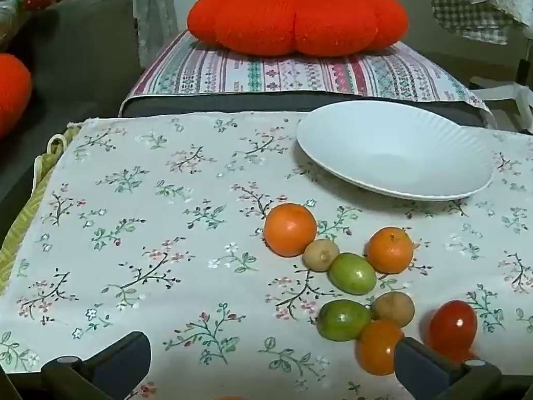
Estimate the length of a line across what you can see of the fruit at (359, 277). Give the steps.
Real span ≈ 3.6 cm
Edge pixels: (331, 263), (375, 285)
Span in the image = √((375 - 331)² + (285 - 263)²) = 49 px
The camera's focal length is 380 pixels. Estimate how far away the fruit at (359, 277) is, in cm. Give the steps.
Depth = focal length · real span / span in the image = 380 · 3.6 / 49 = 27.9 cm
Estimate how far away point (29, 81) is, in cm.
40.4
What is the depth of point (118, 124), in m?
0.43
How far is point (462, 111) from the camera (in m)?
0.51
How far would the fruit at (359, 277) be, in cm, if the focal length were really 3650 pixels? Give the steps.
Depth = focal length · real span / span in the image = 3650 · 3.6 / 49 = 268.2 cm
